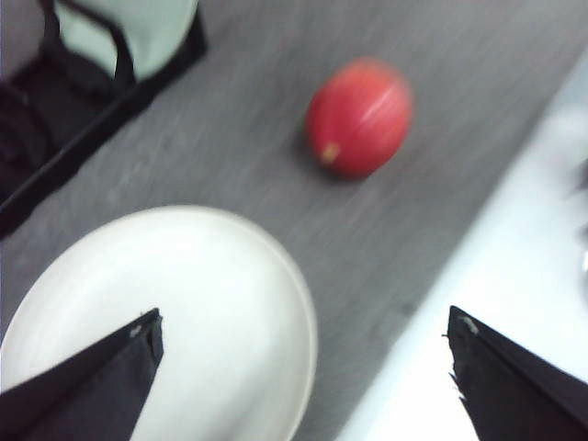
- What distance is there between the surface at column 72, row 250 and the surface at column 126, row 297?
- approximately 5.1 centimetres
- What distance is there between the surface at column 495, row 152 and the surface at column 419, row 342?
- approximately 18.5 centimetres
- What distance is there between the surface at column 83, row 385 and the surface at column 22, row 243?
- approximately 30.3 centimetres
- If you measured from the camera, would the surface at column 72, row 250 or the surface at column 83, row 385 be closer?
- the surface at column 83, row 385
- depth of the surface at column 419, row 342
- approximately 29.8 centimetres
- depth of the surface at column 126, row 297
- approximately 30.5 centimetres
